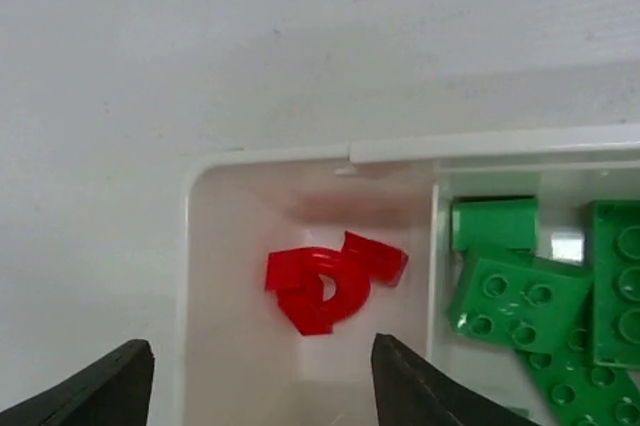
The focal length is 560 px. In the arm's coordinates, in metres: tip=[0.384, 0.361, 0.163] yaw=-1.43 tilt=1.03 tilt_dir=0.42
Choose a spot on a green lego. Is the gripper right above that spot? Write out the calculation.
Green lego: at (637, 237)
Where the gripper would land: (385, 340)
Offset right in the image ≈ 0.104 m
Offset up in the image ≈ 0.037 m
Image right, in the arm's axes = (cos(yaw), sin(yaw)) = (cos(-1.43), sin(-1.43)) = (0.140, -0.990)
Image up, in the arm's axes = (-sin(yaw), cos(yaw)) = (0.990, 0.140)
Move = offset right × image right + offset up × image up = 0.104 × (0.140, -0.990) + 0.037 × (0.990, 0.140) = (0.051, -0.098) m
New position = tip + move = (0.384, 0.361) + (0.051, -0.098) = (0.435, 0.263) m
Length of the move = √(0.051² + (-0.098)²) = 0.110 m
Lined up (within 0.02 m)? 0.110 ≥ 0.02, so no
